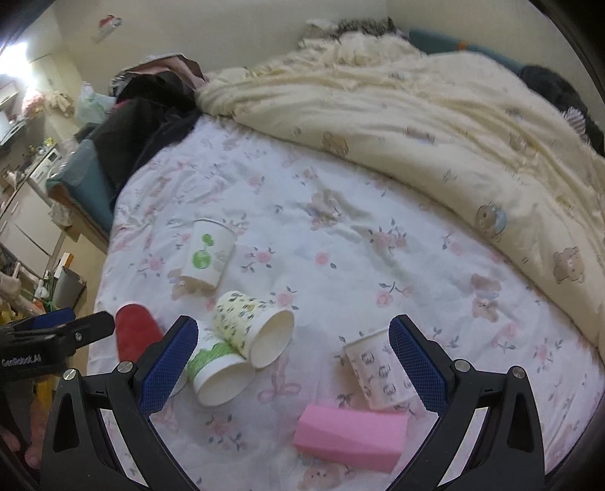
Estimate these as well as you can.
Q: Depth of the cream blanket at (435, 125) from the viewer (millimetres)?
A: 320 mm
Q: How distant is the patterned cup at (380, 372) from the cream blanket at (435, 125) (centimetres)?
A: 41.0 cm
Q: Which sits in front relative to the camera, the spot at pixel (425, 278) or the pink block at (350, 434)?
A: the pink block at (350, 434)
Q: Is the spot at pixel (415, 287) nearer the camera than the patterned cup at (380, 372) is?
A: no
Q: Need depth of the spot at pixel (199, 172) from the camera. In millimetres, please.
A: 473 mm
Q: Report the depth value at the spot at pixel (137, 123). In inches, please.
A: 23.4 in
